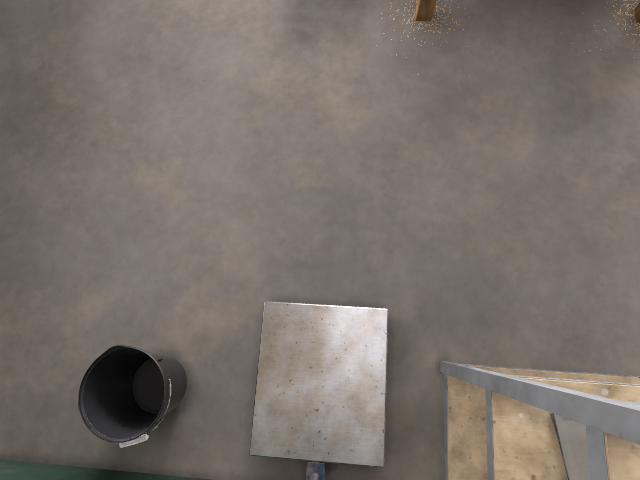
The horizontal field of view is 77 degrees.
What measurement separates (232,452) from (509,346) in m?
1.058

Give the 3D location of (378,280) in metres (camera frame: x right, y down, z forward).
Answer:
(0.223, 0.154, 1.539)

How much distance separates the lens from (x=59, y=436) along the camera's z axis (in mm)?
1478

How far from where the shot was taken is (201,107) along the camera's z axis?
1.765 metres

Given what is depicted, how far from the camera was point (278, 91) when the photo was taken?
1.760 meters

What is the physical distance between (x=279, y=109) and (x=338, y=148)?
12.44 inches

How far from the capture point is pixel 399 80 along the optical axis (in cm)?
173.5

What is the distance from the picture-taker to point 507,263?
152.3 centimetres

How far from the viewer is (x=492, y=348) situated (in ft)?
4.775

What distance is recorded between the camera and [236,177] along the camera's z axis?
167.6 cm

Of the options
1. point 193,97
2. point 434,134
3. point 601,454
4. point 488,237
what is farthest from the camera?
point 193,97

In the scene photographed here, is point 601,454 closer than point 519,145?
Yes

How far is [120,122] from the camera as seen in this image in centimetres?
177.3

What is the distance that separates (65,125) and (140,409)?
126.0cm

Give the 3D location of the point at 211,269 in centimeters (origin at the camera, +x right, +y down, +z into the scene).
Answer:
(-42.7, 11.6, 159.0)

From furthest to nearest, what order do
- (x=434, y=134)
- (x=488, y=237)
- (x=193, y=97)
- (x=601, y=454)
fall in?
(x=193, y=97) > (x=434, y=134) > (x=488, y=237) > (x=601, y=454)

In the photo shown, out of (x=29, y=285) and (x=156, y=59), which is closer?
(x=29, y=285)

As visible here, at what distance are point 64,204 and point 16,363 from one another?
2.123 feet

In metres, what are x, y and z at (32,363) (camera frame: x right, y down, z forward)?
(-1.102, 0.473, 1.548)

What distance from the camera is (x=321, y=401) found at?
4.510ft

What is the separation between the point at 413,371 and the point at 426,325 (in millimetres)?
171

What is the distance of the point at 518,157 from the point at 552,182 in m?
0.161
